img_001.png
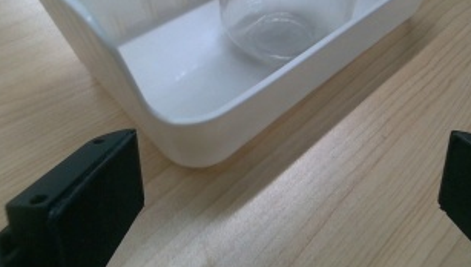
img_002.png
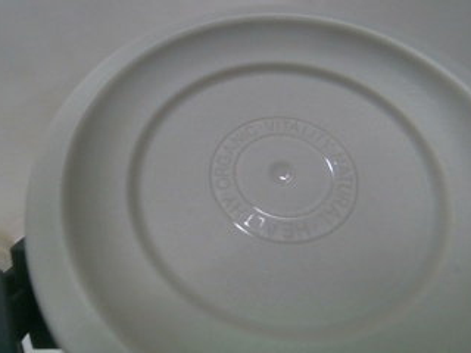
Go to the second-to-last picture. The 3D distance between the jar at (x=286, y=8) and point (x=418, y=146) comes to 10 cm.
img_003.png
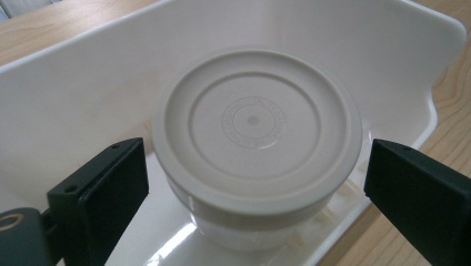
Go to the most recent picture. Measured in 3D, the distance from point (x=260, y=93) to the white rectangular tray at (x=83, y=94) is 10 cm.
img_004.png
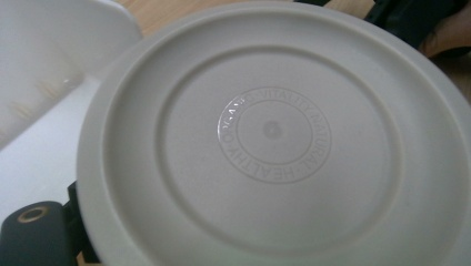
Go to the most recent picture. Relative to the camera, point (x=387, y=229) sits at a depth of 7 cm.
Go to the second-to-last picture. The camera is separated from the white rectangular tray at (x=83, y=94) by 13 cm.
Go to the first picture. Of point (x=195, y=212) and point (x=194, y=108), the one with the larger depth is point (x=194, y=108).
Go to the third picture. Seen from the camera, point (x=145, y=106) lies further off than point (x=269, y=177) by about 8 cm.
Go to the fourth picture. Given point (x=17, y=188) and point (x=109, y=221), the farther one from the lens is point (x=17, y=188).
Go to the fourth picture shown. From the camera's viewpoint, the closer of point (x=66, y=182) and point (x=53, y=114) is point (x=66, y=182).
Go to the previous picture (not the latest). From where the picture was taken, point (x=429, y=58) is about 13 cm away.
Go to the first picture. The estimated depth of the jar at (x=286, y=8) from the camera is 16 cm.
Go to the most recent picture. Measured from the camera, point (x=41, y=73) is 20 cm away.
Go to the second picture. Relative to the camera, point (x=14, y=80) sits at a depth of 10 cm.
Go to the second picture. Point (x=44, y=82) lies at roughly 11 cm from the camera.
